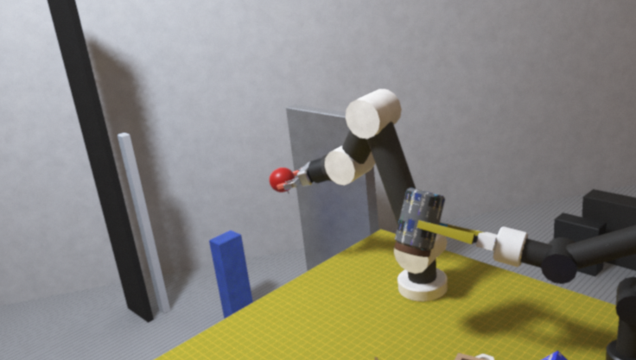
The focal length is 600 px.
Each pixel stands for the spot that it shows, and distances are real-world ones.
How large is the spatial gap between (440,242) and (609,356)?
44.3 cm

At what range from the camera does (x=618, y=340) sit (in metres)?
1.140

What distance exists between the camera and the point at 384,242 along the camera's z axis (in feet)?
5.765

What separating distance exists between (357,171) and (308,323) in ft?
1.284

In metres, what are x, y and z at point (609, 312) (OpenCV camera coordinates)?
(0.655, 0.297, 1.325)

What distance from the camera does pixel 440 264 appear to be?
1601mm

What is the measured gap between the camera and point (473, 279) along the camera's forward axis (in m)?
1.515

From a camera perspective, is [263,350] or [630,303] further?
[263,350]

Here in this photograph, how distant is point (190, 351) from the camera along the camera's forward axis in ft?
4.476

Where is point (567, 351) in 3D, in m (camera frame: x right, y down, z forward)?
(0.514, 0.354, 1.218)

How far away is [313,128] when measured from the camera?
2.661m

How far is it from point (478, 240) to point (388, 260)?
0.521 metres

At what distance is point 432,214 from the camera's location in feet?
3.994

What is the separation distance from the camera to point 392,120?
1.391m

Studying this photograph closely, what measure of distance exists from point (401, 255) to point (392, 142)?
0.275 metres

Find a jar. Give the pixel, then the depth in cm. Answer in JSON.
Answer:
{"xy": [410, 218], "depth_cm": 122.4}
